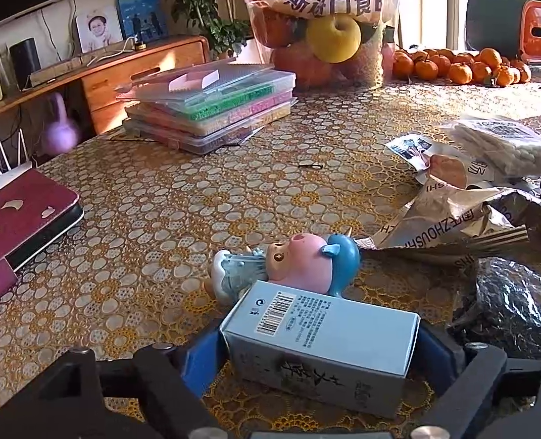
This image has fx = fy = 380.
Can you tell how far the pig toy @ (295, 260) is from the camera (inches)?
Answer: 6.6 inches from the camera.
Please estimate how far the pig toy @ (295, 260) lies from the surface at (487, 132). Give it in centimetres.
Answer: Around 17.3 centimetres.
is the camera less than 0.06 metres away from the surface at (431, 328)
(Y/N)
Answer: N
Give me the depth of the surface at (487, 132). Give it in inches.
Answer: Maybe 9.0 inches.
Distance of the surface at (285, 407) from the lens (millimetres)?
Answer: Estimated at 137 millimetres.
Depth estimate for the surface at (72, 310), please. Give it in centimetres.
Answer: About 20.1 centimetres from the camera.
